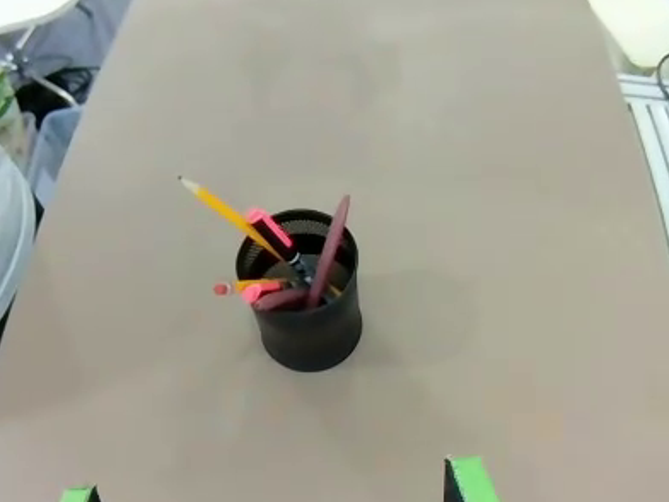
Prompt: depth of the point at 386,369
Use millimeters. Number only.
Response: 472

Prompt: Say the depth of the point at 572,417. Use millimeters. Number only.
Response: 440

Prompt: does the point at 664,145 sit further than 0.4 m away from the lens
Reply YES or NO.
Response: YES

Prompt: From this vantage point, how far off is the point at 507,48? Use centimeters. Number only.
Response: 66.3

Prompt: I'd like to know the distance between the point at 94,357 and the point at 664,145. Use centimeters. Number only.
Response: 73.2

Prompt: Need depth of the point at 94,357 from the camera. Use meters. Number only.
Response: 0.493

